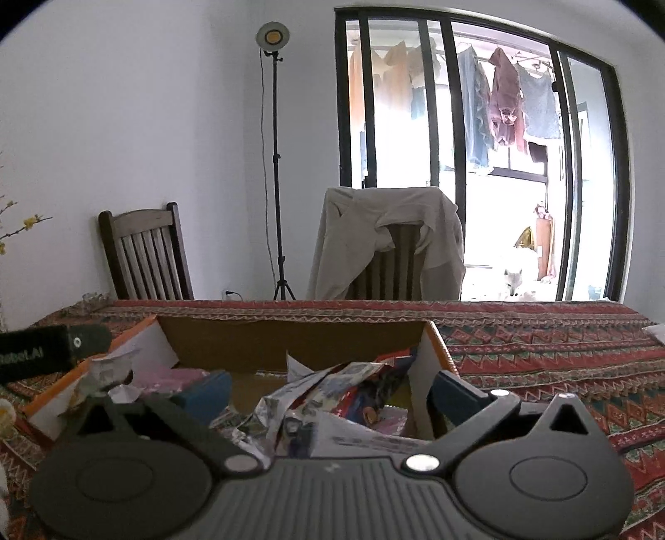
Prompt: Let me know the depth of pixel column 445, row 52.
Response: 143.3cm

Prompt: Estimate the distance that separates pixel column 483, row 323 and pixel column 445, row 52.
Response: 198.0cm

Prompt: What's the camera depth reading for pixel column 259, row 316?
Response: 52.3cm

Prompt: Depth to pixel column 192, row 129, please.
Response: 112.4cm

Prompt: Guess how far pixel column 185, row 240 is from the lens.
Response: 118.5cm

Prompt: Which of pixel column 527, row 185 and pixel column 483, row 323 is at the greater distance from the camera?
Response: pixel column 527, row 185

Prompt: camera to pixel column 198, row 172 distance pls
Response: 123.3cm

